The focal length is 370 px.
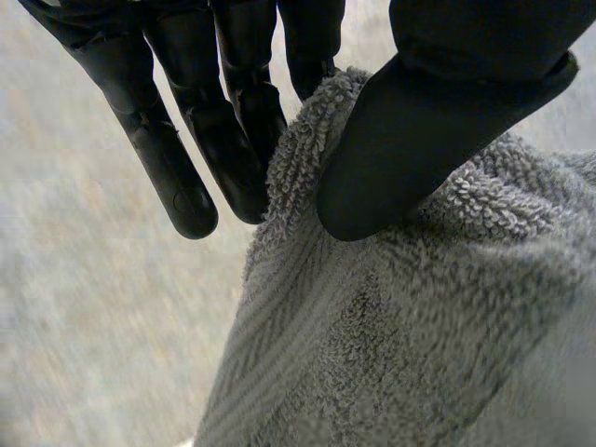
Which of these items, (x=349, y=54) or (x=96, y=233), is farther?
(x=349, y=54)

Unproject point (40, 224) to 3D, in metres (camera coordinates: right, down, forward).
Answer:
(-0.415, -0.003, 0.582)

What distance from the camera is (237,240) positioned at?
2.130 feet

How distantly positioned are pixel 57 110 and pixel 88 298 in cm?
31.3

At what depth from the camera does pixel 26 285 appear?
57.5 cm

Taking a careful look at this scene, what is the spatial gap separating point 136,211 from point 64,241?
0.120m

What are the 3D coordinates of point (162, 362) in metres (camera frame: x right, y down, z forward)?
(-0.230, 0.230, 0.613)

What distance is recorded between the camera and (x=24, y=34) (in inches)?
23.12

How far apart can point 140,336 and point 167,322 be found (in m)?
0.048

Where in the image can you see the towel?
(391, 317)

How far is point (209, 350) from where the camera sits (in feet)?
2.070

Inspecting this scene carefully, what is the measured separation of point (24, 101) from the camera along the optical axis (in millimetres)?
584

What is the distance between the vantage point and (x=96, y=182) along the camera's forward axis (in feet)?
1.978

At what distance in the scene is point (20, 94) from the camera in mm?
583

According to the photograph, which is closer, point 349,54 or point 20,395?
point 20,395

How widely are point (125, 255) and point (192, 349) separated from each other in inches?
7.70

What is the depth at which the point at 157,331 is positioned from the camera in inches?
24.18
